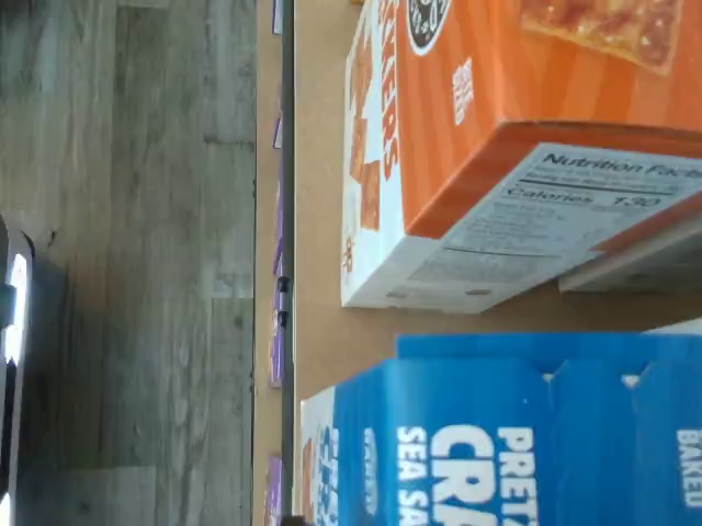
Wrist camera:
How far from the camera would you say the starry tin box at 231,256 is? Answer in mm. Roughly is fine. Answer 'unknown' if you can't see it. unknown
